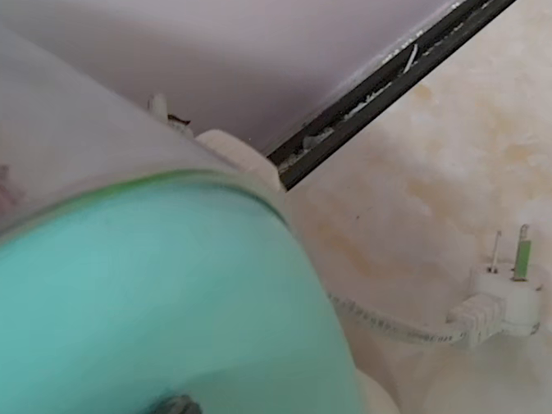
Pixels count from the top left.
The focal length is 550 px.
Which is farther from the spot the photo was taken from, the spot at (320, 43) or the white plug at (505, 290)?
The spot at (320, 43)
Estimate the distance from the camera to the spot at (364, 151). Measure in inches. Roughly is fine.
Roughly 13 inches
I want to know how far the spot at (490, 153) is from the camera. Measure in inches. Roughly is fine.
Roughly 12 inches
